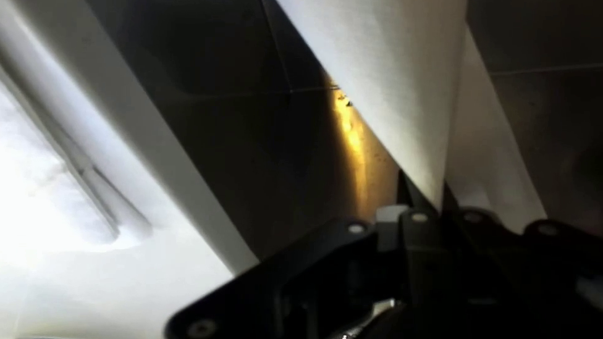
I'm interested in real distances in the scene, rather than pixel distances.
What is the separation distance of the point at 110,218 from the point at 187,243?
0.109 feet

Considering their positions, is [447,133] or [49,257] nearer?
[447,133]

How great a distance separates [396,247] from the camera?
0.392 ft

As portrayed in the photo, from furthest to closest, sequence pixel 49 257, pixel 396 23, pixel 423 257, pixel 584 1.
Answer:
1. pixel 584 1
2. pixel 49 257
3. pixel 396 23
4. pixel 423 257

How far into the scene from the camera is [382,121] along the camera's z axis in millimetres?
136

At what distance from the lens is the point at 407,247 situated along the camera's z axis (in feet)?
0.350

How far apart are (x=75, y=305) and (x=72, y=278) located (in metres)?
0.040

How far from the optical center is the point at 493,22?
0.276m

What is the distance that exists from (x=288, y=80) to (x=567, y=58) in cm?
19.4

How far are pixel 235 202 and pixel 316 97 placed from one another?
15.5cm

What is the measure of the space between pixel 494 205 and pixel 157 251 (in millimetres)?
126

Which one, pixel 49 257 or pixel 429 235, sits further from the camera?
pixel 49 257

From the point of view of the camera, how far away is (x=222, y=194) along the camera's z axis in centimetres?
19.0

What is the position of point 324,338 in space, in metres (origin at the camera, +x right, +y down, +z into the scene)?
(0.006, 0.042, 0.114)

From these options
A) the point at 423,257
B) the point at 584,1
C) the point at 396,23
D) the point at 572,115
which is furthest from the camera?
the point at 572,115

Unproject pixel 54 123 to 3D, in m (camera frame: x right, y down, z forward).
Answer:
(-0.063, -0.012, 0.121)

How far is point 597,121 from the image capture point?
0.332 meters

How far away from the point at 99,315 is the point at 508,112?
0.985 feet

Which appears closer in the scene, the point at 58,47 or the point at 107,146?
the point at 58,47

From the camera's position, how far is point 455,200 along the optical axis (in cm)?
14.1

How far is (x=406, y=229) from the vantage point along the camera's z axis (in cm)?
12.1

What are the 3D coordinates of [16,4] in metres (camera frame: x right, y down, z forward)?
(-0.058, -0.034, 0.096)

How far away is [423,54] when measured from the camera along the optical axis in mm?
125
